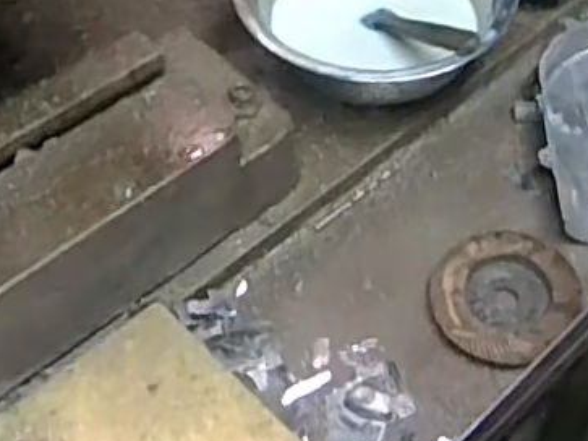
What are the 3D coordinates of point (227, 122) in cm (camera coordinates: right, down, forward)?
(-3.7, -5.7, 54.5)

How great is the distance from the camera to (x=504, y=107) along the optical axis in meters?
0.67

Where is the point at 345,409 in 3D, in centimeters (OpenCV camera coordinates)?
(3.1, 11.2, 52.9)

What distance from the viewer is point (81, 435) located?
49.3cm

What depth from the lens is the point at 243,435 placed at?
482 mm

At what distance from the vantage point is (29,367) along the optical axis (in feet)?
1.73

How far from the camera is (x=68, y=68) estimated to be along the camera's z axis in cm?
56.3

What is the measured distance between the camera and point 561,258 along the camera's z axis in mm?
566

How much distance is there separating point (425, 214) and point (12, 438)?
0.29 meters

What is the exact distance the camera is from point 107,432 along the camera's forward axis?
1.615 feet

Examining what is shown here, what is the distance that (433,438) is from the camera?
516mm

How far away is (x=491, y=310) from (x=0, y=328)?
0.28 meters

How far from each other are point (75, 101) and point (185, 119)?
0.216 feet

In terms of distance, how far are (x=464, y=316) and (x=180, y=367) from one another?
0.17m

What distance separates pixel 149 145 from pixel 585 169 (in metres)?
0.30

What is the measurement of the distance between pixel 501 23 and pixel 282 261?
0.22m

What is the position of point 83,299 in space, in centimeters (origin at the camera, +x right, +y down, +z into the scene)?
(-11.5, 4.5, 52.5)

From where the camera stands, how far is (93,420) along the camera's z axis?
49.7 centimetres
